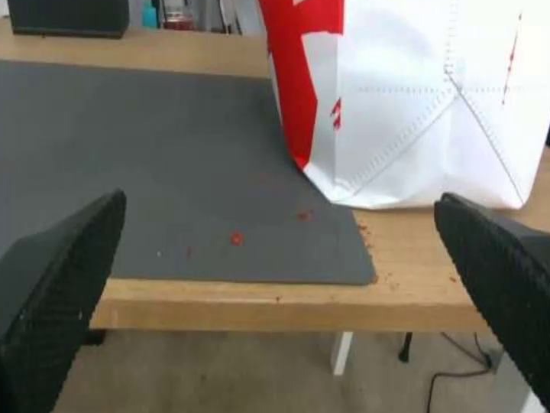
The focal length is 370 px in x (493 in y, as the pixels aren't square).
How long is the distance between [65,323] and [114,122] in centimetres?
39.5

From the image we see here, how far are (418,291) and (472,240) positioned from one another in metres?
0.180

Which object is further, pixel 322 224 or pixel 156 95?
pixel 156 95

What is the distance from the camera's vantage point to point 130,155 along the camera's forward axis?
38.2 cm

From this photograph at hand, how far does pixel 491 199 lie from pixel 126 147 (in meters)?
0.365

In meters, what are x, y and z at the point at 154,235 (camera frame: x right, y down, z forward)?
(-0.096, 0.018, 0.289)

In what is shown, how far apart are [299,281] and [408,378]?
1238 mm

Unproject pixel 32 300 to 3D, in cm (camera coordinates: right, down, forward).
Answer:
(-4.8, 1.4, 6.9)

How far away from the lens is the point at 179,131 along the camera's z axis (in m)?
0.435

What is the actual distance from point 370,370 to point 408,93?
115.8 cm

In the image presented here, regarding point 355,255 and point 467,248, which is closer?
point 467,248

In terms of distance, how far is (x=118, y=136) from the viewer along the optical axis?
1.349 feet

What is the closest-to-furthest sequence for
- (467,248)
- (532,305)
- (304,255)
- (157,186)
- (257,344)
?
(532,305)
(467,248)
(304,255)
(157,186)
(257,344)

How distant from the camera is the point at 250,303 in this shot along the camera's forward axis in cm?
25.1

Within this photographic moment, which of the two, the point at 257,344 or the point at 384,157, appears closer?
the point at 384,157

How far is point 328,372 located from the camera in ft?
4.240

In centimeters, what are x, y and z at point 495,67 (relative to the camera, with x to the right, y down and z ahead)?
(17.8, -8.4, 31.0)

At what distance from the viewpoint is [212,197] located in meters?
0.339

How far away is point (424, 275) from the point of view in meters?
0.290

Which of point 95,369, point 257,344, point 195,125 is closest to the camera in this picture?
point 195,125

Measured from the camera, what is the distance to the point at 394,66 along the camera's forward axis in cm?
30.8

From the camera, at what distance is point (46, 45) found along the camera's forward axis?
24.99 inches

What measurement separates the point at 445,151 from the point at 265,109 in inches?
10.00
